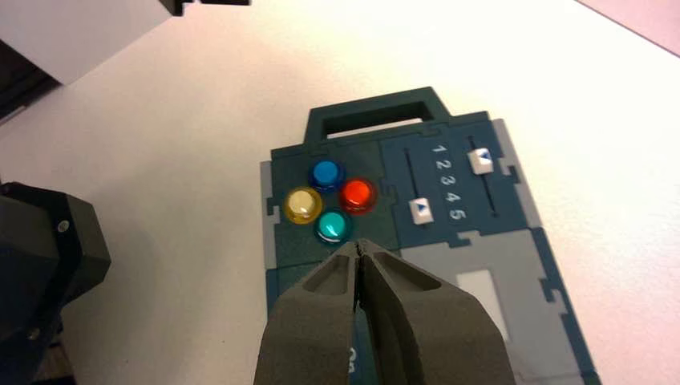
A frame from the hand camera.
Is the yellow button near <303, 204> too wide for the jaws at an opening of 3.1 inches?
No
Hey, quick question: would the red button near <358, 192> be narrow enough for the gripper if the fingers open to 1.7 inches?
Yes
